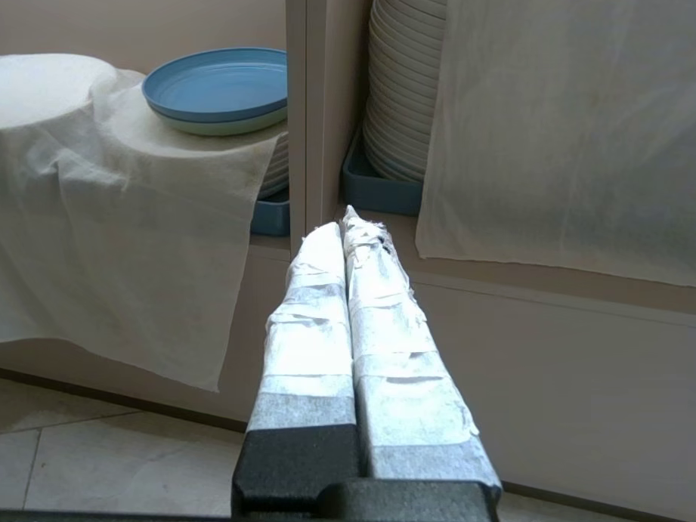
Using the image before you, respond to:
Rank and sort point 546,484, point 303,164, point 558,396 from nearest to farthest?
point 303,164
point 558,396
point 546,484

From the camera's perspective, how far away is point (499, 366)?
0.53 m

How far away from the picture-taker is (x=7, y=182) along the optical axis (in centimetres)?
49.6

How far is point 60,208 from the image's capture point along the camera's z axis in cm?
50.0

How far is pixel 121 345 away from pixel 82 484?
277 millimetres

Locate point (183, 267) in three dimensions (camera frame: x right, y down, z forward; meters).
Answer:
(-0.177, 0.008, 0.508)

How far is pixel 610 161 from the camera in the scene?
459mm

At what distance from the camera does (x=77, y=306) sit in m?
0.55

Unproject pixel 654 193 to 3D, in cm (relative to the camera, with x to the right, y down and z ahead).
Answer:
(27.5, -6.1, 46.7)

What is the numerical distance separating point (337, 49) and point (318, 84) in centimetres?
4.2

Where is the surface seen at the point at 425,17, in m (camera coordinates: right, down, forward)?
(0.065, -0.207, 0.424)

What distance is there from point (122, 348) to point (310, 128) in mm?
366

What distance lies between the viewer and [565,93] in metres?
0.43

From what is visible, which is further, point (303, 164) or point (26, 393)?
point (26, 393)

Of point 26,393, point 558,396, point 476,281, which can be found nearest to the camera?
point 476,281

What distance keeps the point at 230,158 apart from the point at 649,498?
64.6cm

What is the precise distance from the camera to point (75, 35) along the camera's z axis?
709 millimetres

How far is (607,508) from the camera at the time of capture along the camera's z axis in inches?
26.56

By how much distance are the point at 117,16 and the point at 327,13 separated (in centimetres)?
50.6

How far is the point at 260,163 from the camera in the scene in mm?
476

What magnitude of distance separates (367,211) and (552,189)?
180 mm

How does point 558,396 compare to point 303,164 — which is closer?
point 303,164

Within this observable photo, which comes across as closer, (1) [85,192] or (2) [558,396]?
(1) [85,192]
